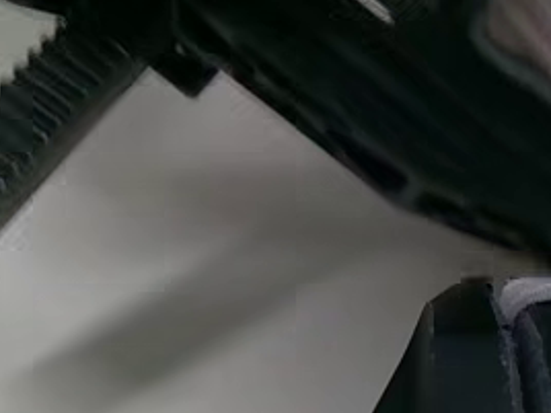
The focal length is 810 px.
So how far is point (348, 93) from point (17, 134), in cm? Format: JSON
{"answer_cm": 4.2}
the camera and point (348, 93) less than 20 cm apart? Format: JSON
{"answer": true}
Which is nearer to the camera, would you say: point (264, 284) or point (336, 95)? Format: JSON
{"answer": "point (336, 95)"}
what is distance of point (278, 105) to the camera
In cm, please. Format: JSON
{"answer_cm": 12.1}
